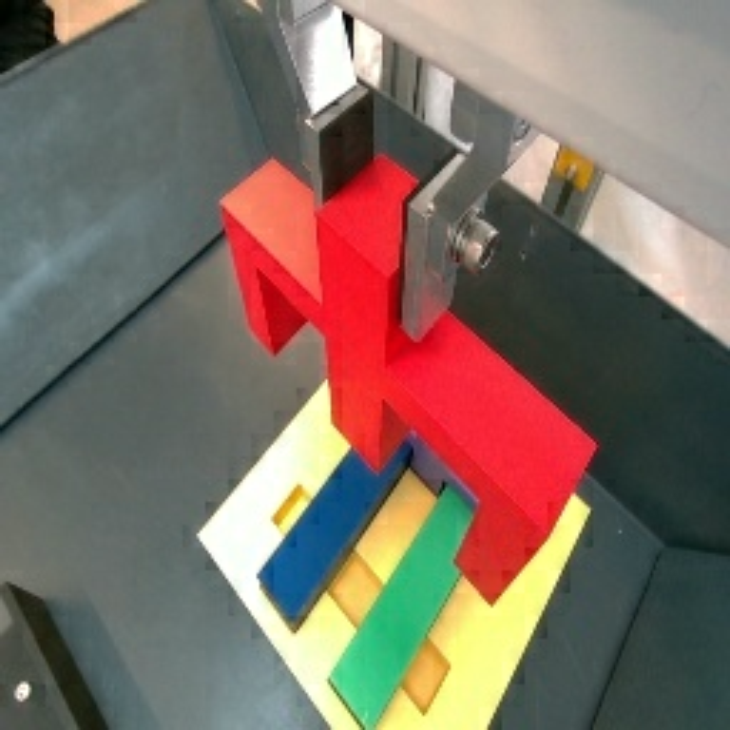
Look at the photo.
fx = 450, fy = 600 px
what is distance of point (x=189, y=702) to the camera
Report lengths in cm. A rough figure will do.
Roughly 35 centimetres from the viewpoint.
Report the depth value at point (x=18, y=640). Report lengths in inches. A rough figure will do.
Close to 14 inches.
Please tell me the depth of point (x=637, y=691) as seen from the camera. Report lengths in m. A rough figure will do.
Point (x=637, y=691) sits about 0.34 metres away.
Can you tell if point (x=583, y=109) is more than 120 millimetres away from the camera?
No.
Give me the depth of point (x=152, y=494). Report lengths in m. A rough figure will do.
It's roughly 0.42 metres from the lens.
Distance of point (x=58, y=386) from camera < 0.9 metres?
Yes.
